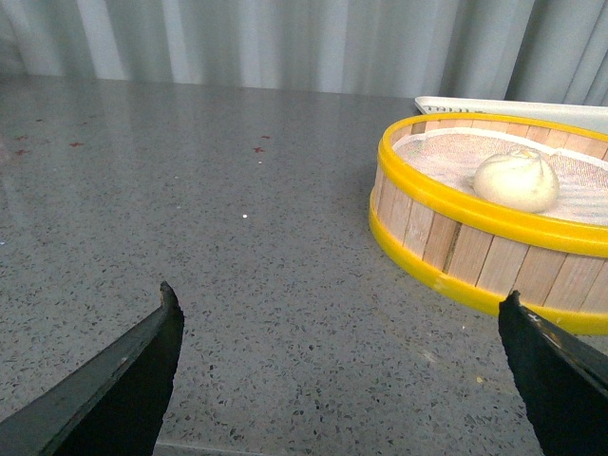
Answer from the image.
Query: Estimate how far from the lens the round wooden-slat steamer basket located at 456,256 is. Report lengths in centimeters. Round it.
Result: 23 cm
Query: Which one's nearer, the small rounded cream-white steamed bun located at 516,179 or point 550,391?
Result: point 550,391
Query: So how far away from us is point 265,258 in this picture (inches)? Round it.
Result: 10 in
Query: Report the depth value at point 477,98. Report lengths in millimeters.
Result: 720 mm
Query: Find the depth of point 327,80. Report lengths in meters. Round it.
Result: 0.73 m
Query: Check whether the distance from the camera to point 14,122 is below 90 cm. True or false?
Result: true
